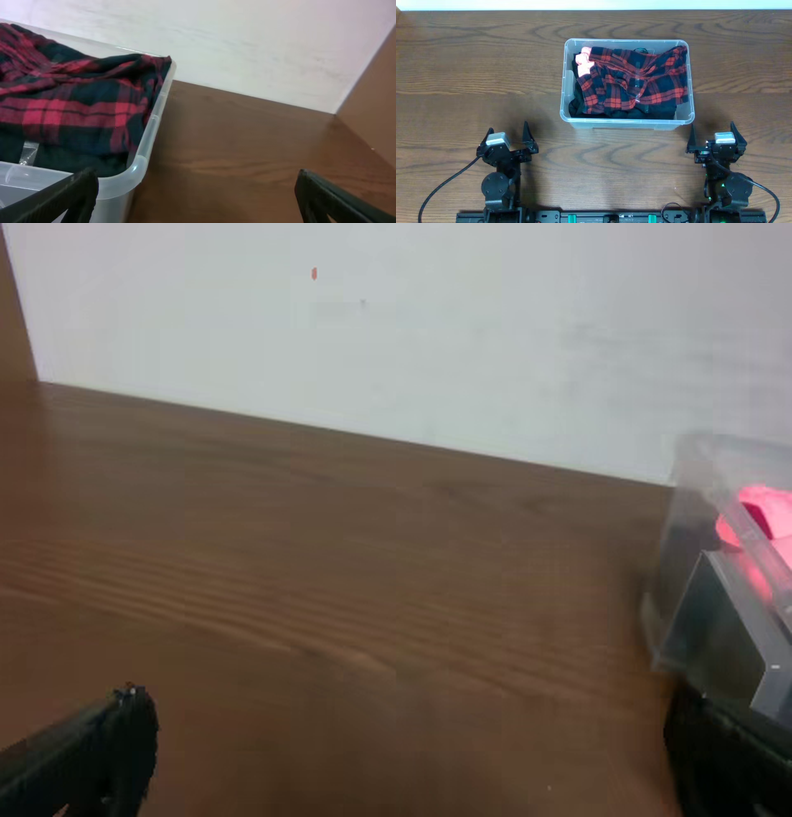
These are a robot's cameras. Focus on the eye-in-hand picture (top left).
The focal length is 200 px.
Compute the lateral displacement of the container at column 145, row 155 from the center of the fingertips.
[1] 0.039 m right
[2] 0.039 m left
Answer:
[2]
How far away is the plaid cloth at column 74, row 104 from the hand's fingertips?
[1] 0.166 m
[2] 0.342 m
Answer:
[1]
After a 0.03 m push forward along its pointing axis, is the end effector still shy of the container at column 145, row 155?
[1] Yes
[2] No
Answer:
[1]
